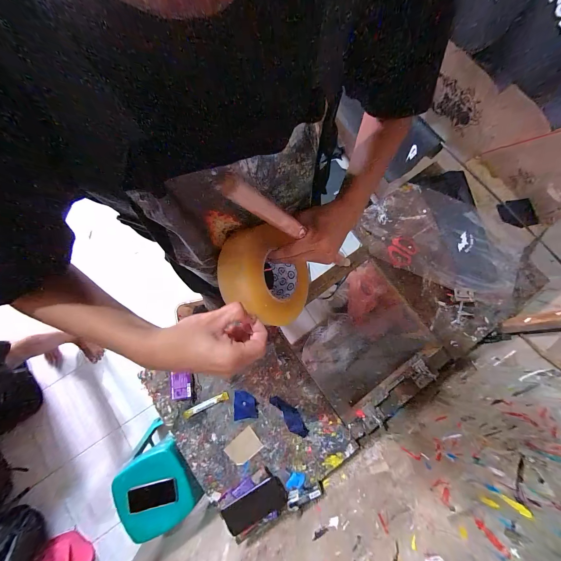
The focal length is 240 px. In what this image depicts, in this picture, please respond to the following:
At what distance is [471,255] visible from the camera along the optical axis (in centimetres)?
80.5

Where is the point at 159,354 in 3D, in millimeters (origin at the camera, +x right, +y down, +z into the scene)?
(-126, 77, 250)

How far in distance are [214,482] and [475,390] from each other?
30.50 inches

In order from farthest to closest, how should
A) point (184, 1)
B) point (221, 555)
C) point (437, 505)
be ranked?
point (221, 555), point (437, 505), point (184, 1)

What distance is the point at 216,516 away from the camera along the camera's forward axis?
83.6 centimetres

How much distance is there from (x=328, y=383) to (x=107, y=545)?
139.0cm

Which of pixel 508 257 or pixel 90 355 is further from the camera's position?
pixel 90 355

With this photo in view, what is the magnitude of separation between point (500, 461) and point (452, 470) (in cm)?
9.0

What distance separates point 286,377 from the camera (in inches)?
28.96

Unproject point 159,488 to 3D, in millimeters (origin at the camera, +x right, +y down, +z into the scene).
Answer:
(-421, 724, 834)

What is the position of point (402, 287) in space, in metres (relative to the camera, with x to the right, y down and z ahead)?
(0.401, 0.022, 0.789)

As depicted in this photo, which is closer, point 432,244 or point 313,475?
point 313,475

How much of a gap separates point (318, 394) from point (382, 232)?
0.57 metres

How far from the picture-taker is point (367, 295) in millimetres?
1223

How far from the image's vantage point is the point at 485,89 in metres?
0.85

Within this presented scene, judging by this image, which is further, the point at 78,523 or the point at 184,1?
the point at 78,523

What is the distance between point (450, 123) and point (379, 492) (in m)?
1.27

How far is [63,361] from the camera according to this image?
1.31 m

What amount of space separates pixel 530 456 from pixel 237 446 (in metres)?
0.66

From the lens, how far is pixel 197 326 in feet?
0.88

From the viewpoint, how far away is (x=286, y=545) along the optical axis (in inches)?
22.77

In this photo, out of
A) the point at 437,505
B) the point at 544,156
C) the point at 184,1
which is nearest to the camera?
the point at 184,1

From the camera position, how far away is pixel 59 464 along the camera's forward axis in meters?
1.35
